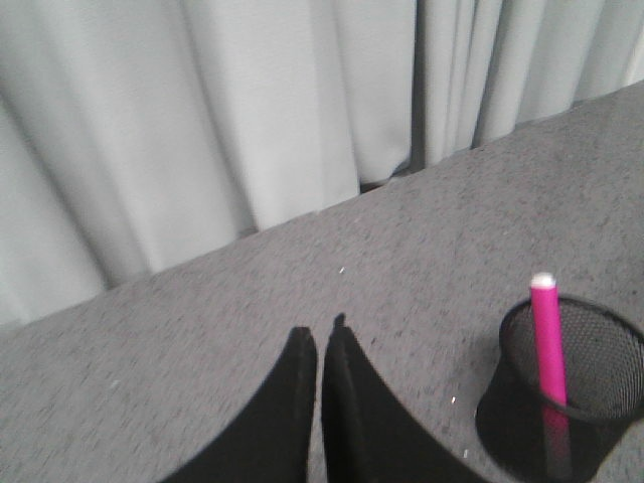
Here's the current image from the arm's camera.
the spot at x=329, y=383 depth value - 9.5 centimeters
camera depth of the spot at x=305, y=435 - 7.1 centimeters
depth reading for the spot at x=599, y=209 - 53.1 centimeters
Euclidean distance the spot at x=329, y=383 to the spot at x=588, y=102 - 74.5 centimeters
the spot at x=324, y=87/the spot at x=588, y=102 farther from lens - the spot at x=588, y=102
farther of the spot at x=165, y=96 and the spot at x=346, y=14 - the spot at x=346, y=14
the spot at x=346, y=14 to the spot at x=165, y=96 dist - 19.2 centimeters
